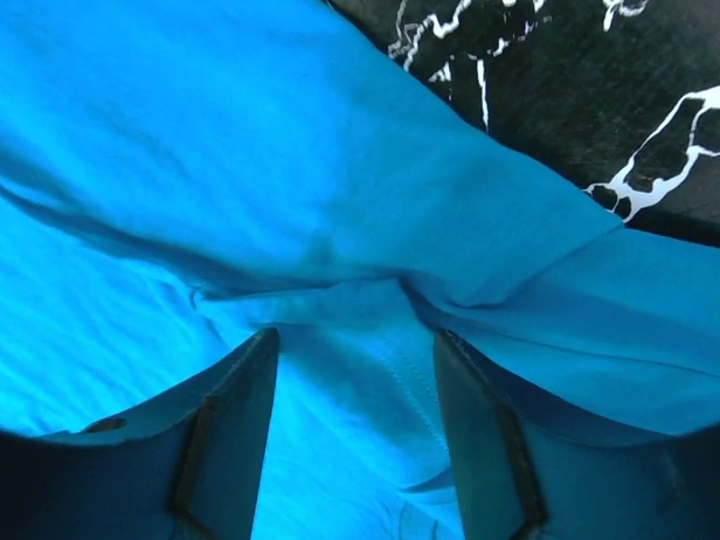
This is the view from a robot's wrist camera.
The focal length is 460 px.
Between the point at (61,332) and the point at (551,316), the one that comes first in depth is the point at (551,316).
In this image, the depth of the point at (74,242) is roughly 17 cm.
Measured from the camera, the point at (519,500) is 7 cm away.
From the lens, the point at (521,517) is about 7 cm away.
